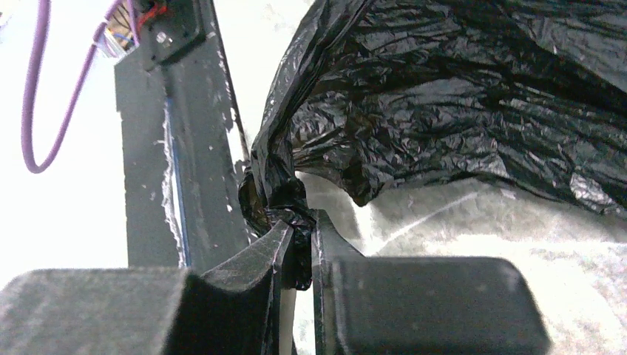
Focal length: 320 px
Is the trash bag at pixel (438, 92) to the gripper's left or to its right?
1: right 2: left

1

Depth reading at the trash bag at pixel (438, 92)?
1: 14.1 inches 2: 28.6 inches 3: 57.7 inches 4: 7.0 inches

4

